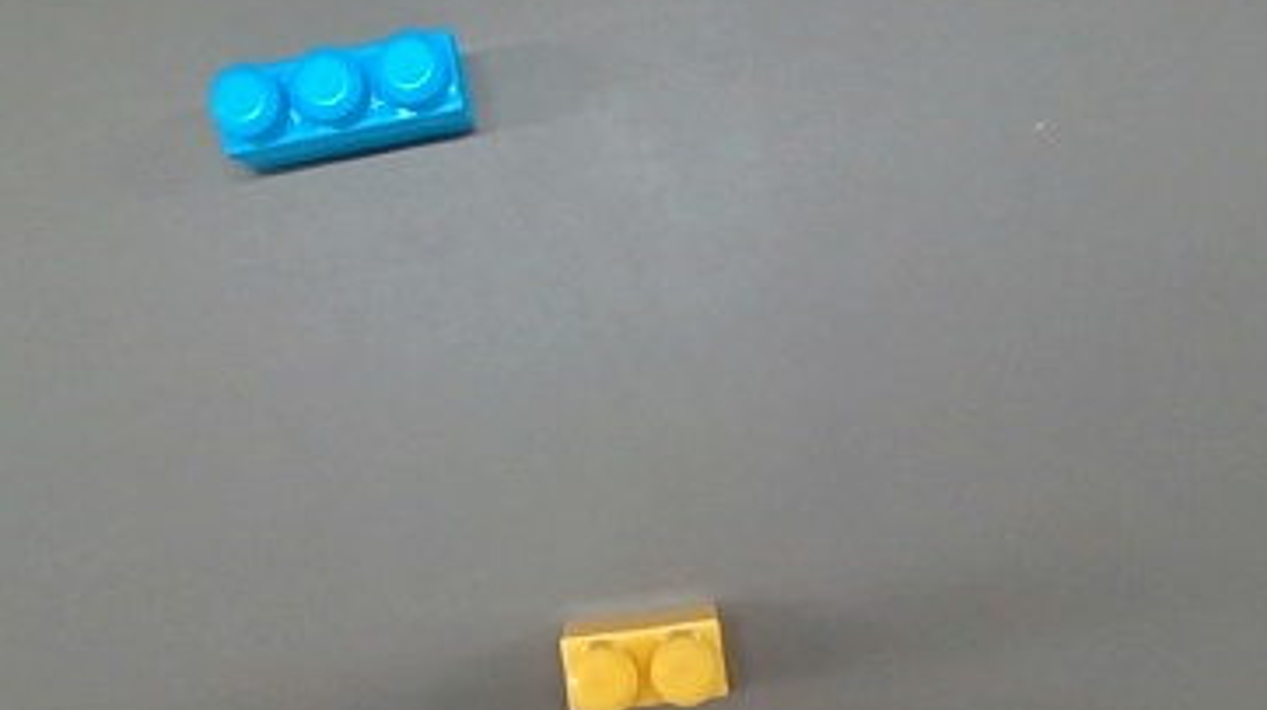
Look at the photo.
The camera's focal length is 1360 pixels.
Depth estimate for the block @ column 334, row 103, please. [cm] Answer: Approximately 50.8 cm
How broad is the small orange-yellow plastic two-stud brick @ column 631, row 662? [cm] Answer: Approximately 3.4 cm
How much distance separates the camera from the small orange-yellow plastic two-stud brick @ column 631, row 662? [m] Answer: Approximately 0.516 m
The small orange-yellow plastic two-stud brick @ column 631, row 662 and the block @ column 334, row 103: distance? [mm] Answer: Approximately 239 mm
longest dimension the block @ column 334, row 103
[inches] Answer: Approximately 3.7 in
